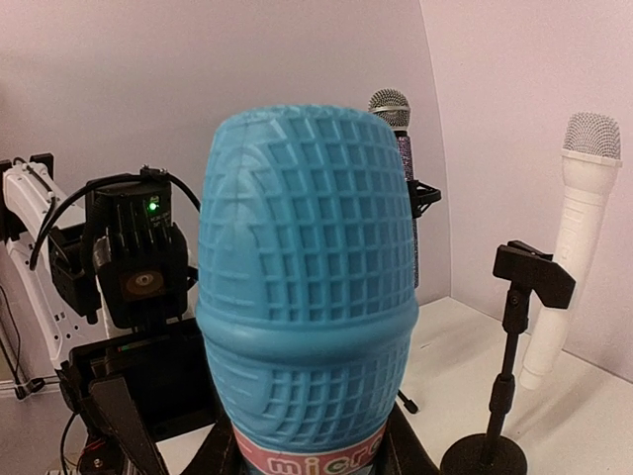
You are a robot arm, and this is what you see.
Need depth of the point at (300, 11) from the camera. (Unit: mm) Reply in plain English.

The depth of the point at (300, 11) is 596 mm.

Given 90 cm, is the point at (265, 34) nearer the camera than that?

yes

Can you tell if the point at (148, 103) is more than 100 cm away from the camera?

no

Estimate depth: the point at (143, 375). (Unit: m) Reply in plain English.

Looking through the camera, the point at (143, 375) is about 0.145 m away.

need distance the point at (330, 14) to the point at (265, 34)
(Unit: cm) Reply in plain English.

As the crow flies, the point at (330, 14) to the point at (265, 34) is 15.5 cm.

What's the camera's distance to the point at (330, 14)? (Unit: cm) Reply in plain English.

The point at (330, 14) is at a depth of 61.7 cm.

